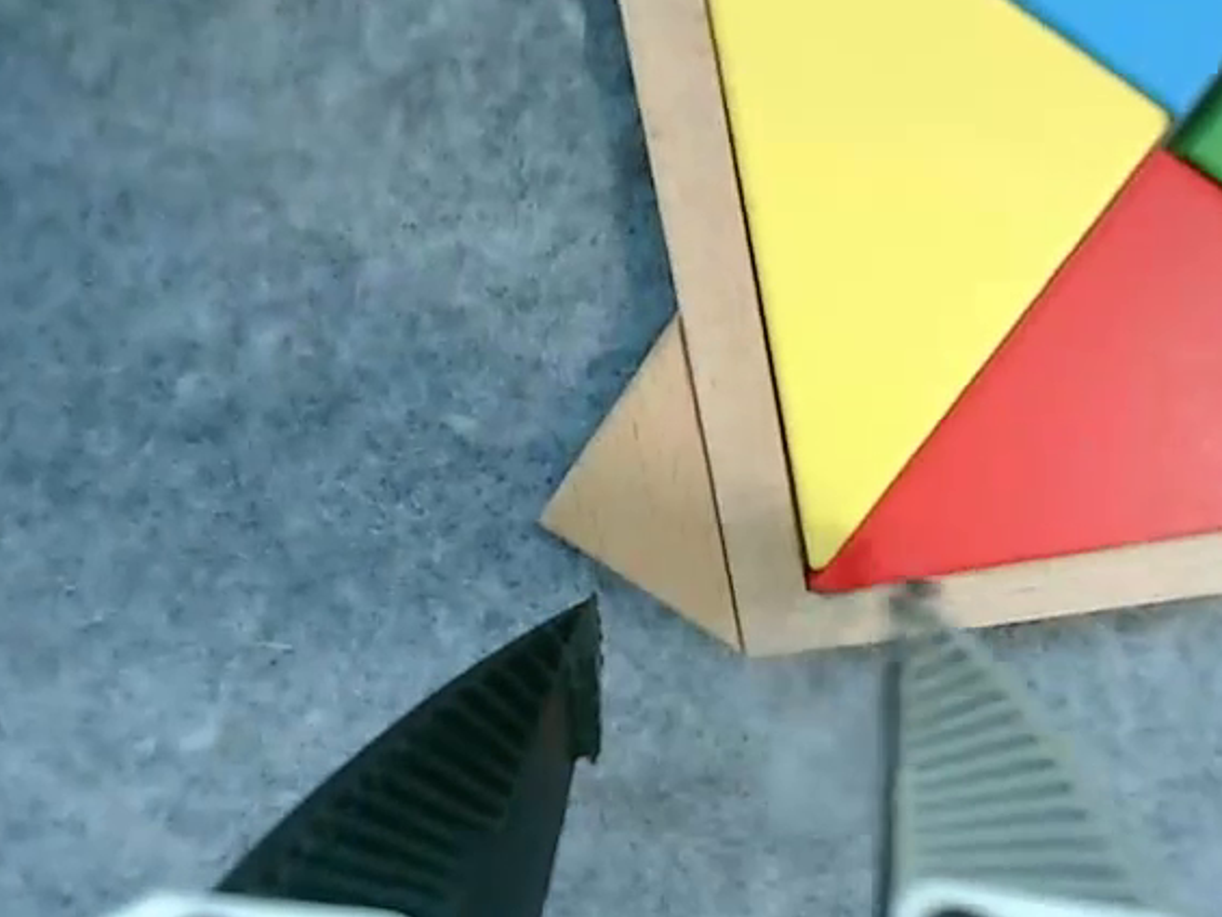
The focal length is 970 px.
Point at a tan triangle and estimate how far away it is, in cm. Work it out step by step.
Position in the image: (632, 504)
Opposite edges: (544, 513), (710, 482)
Size in the image = sqrt((710 - 544)^2 + (513 - 482)^2) = 169 px
True size: about 2.4 cm
Distance = focal length * true size / size in the image = 970 * 2.4 / 169 = 13.8 cm
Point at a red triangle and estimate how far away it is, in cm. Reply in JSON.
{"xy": [1145, 407], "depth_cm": 12.0}
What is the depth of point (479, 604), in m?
0.149
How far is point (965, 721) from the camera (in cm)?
9.9
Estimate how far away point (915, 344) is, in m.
0.121
